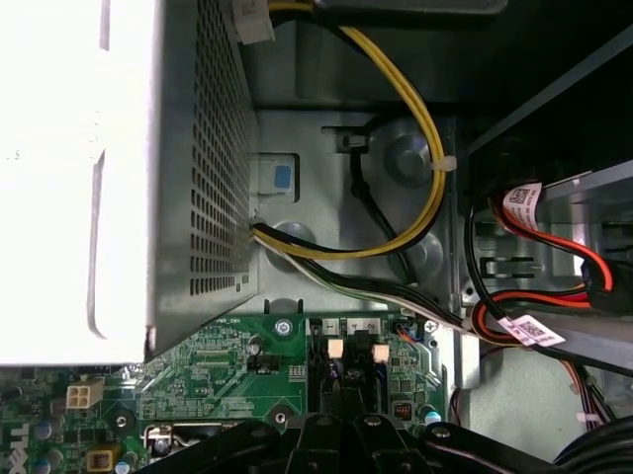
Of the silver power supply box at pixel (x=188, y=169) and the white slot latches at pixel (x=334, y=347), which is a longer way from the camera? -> The white slot latches, it's more distant.
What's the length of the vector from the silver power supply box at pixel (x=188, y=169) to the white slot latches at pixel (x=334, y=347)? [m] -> roughly 0.125 m
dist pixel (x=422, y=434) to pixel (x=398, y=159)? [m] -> roughly 0.145 m
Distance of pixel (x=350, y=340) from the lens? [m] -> Roughly 0.190 m from the viewpoint.
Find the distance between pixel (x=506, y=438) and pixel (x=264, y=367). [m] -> Roughly 0.138 m in a straight line.
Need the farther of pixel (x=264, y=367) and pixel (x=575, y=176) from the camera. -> Farther: pixel (x=264, y=367)
